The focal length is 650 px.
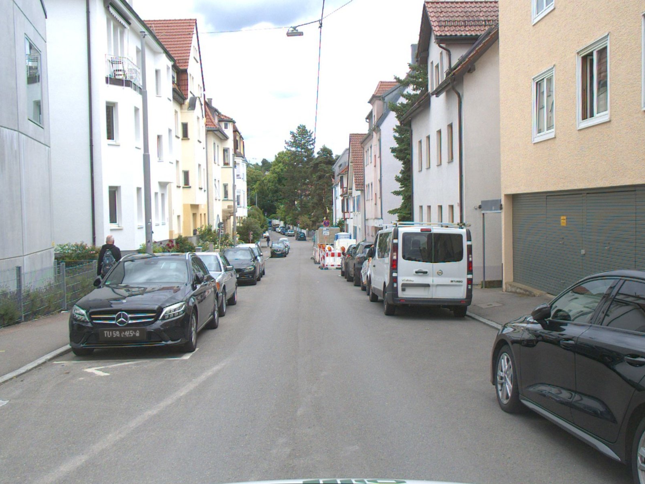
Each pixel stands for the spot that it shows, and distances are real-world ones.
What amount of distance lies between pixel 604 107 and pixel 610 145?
92 cm

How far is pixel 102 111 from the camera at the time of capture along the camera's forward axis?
24.6 metres

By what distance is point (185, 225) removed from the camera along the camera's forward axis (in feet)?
148

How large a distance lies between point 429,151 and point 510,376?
23185mm

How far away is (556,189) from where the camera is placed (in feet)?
51.1

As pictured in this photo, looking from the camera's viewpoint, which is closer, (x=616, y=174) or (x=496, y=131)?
(x=616, y=174)

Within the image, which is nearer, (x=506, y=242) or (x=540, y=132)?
(x=540, y=132)

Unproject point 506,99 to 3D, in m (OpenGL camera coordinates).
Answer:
(5.16, 3.81, -18.21)

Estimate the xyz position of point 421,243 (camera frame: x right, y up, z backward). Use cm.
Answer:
(215, -4, -1411)

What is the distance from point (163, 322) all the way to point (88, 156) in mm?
17137

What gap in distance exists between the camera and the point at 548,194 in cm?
1606

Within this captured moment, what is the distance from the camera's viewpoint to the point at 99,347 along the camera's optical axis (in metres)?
9.19

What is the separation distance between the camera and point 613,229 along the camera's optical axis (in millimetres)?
12738

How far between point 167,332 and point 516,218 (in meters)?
12.3

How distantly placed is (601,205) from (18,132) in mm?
13486

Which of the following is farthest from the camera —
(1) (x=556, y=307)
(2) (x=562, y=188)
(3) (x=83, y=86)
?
(3) (x=83, y=86)

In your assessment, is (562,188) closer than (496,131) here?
Yes

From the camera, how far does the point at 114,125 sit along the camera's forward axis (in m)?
29.0

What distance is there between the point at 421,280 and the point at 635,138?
5.01 m

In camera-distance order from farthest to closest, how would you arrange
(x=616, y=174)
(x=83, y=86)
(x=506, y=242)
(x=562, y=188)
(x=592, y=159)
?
(x=83, y=86) > (x=506, y=242) > (x=562, y=188) > (x=592, y=159) > (x=616, y=174)

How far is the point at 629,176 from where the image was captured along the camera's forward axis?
1159 cm

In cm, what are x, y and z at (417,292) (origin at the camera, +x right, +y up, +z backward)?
(206, -105, -1416)

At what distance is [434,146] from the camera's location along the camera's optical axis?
89.8 ft
